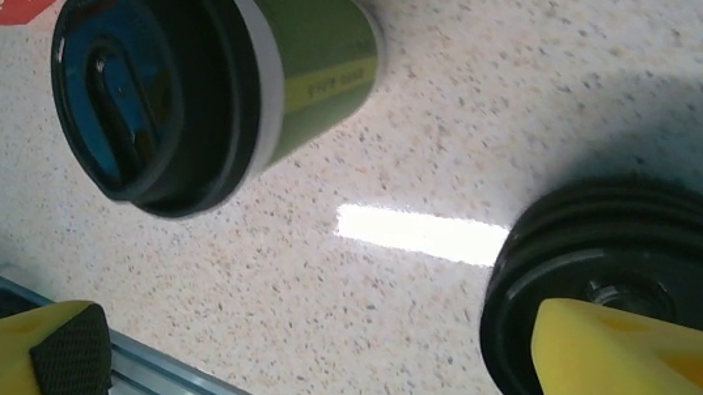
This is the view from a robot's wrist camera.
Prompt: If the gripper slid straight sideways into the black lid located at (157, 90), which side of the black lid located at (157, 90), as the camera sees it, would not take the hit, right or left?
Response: Left

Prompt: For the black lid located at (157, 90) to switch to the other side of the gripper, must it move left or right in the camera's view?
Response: Right

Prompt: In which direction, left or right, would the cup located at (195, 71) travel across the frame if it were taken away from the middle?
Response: Left

